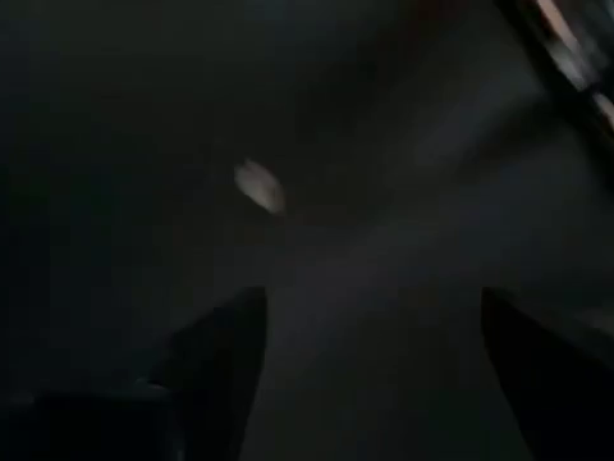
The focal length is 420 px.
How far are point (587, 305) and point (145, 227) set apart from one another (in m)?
0.519

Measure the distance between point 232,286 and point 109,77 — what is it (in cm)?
18.3

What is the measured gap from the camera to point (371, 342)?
348 millimetres

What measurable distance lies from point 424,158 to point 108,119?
0.305m

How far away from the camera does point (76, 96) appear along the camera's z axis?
12.16 inches

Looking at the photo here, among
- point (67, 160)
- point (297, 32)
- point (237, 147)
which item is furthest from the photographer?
point (297, 32)

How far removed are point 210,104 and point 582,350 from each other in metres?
0.339

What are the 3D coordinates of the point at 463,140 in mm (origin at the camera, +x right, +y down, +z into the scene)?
(189, -109, 486)

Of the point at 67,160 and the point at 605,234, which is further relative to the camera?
the point at 605,234

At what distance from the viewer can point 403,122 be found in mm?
450

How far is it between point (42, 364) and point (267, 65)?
296 mm

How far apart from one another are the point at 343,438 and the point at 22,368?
0.712ft

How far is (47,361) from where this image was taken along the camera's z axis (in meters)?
0.255

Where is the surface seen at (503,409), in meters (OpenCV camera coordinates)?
(0.192, 0.175, 0.387)

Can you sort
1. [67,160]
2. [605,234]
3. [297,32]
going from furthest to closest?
[605,234] → [297,32] → [67,160]

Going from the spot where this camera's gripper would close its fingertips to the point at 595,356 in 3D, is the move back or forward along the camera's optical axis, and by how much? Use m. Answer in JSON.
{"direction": "back", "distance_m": 0.045}

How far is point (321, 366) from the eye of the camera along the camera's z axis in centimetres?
32.3

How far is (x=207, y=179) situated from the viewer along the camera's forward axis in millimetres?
332

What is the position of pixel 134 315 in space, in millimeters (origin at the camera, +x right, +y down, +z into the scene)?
(-112, 56, 280)

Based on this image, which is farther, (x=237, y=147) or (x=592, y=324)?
(x=592, y=324)

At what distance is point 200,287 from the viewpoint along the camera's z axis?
30.3cm

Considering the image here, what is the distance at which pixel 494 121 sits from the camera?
52.6 cm

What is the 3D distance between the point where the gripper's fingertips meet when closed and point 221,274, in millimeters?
220

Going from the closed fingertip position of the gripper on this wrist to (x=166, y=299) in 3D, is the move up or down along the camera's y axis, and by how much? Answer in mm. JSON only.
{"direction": "down", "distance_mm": 27}

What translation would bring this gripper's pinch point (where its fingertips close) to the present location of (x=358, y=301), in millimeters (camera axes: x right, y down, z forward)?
(26, 41, 247)

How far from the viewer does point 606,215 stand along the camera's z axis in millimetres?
581

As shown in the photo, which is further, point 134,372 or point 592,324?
point 592,324
